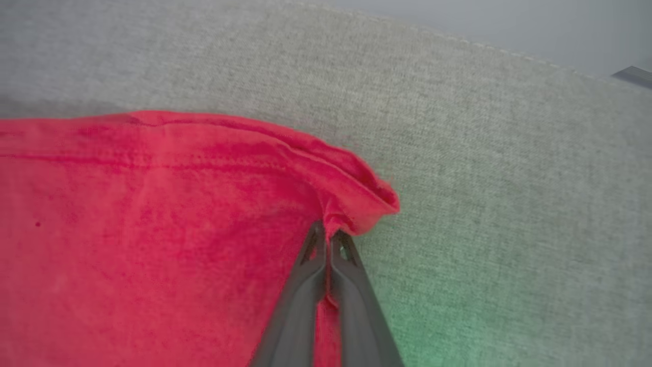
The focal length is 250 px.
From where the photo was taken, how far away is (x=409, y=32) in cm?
13.0

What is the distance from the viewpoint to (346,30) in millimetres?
129
